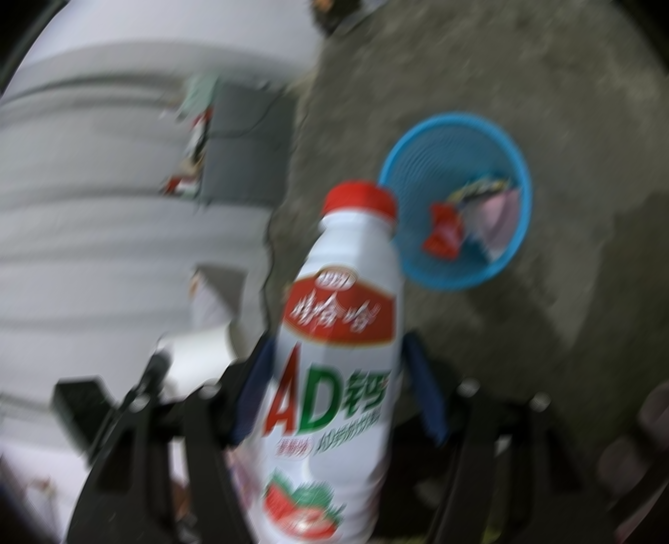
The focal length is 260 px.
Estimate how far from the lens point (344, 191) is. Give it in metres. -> approximately 0.123 m
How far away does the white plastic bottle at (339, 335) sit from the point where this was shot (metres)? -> approximately 0.092 m
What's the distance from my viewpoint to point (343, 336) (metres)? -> approximately 0.092 m
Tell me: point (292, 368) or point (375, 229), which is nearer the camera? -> point (292, 368)
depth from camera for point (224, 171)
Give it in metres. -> approximately 0.929 m
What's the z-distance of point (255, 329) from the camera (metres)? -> approximately 1.342 m
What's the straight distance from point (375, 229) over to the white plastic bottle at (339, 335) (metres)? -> approximately 0.055 m
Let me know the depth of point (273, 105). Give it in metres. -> approximately 0.960 m
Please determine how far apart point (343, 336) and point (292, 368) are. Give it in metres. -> approximately 0.024 m
